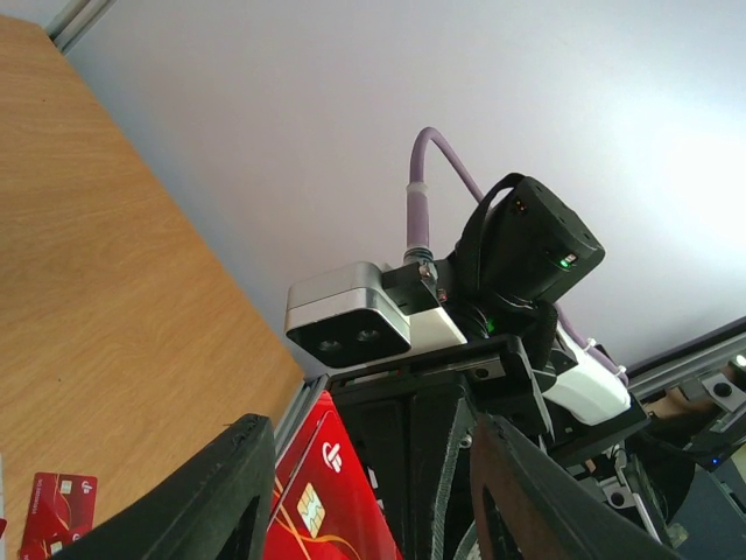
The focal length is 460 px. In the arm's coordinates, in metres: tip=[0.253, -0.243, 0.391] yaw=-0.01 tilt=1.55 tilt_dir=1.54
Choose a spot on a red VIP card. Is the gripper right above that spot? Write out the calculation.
Red VIP card: pixel (328, 516)
Where the gripper would land: (279, 487)
Gap right in the image ≈ 0.021 m
Gap up in the image ≈ 0.007 m, ignoring height (the point only appears below the landing spot because of the viewpoint)
Image right, in the arm's axes = (cos(yaw), sin(yaw)) = (cos(-0.01), sin(-0.01)) = (1.000, -0.010)
Image up, in the arm's axes = (-sin(yaw), cos(yaw)) = (0.010, 1.000)
Move = gap right × image right + gap up × image up = 0.021 × (1.000, -0.010) + 0.007 × (0.010, 1.000) = (0.021, 0.007) m
Goal = tip + move = (0.253, -0.243) + (0.021, 0.007) = (0.274, -0.236) m
Distance to move = √(0.021² + 0.007²) = 0.022 m
Lined up (within 0.02 m)? 0.022 ≥ 0.02, so no
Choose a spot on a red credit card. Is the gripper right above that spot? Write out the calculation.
Red credit card: pixel (63, 498)
Where the gripper would land: (279, 487)
Gap right in the image ≈ 0.057 m, ignoring height (the point only appears left of the landing spot because of the viewpoint)
Gap up in the image ≈ 0.185 m, ignoring height (the point only appears below the landing spot because of the viewpoint)
Image right, in the arm's axes = (cos(yaw), sin(yaw)) = (cos(-0.01), sin(-0.01)) = (1.000, -0.010)
Image up, in the arm's axes = (-sin(yaw), cos(yaw)) = (0.010, 1.000)
Move = gap right × image right + gap up × image up = 0.057 × (1.000, -0.010) + 0.185 × (0.010, 1.000) = (0.059, 0.184) m
Goal = tip + move = (0.253, -0.243) + (0.059, 0.184) = (0.312, -0.059) m
Distance to move = √(0.059² + 0.184²) = 0.193 m
Lined up (within 0.02 m)? 0.193 ≥ 0.02, so no
